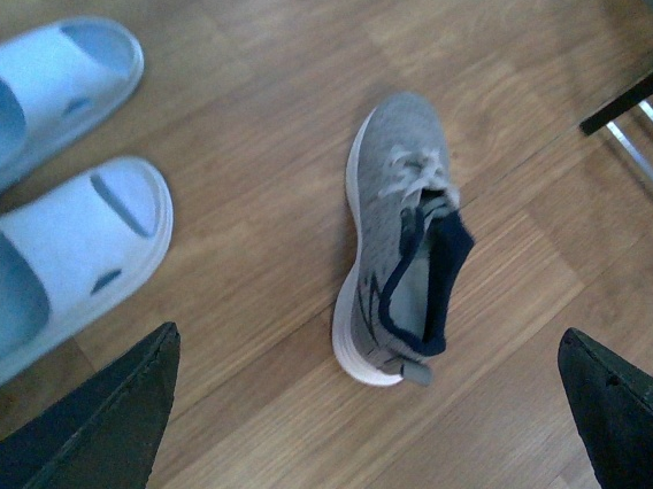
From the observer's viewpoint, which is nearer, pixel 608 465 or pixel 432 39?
pixel 608 465

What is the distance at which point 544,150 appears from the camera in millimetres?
487

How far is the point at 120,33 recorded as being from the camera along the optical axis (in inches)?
17.02

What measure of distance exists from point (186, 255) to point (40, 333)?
0.12 metres

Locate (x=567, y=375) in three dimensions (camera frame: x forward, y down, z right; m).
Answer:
(0.097, 0.028, 0.052)

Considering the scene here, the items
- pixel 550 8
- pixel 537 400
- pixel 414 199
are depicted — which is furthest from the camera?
pixel 550 8

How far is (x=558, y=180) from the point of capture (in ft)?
1.58

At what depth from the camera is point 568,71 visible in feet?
1.72

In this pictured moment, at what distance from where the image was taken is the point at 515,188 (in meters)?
0.47

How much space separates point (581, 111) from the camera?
1.670 ft

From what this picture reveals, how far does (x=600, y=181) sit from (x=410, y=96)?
0.24 m

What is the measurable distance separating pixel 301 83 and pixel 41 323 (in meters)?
0.32

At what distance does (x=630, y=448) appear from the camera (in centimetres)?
7.8

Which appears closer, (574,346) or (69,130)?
(574,346)

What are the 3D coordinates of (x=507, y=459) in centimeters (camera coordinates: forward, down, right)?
(40.1, 19.0, 16.0)

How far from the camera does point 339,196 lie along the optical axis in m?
0.44

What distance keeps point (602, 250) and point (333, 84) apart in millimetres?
327

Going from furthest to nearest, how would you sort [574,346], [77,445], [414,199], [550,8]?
[550,8] > [414,199] > [574,346] > [77,445]

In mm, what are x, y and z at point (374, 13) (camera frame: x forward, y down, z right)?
(506, -260, 53)

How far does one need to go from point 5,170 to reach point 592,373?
1.468 ft

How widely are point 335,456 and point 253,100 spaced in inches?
13.24

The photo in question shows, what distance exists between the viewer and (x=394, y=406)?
0.40 m

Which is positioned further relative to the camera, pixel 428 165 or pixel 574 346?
pixel 428 165
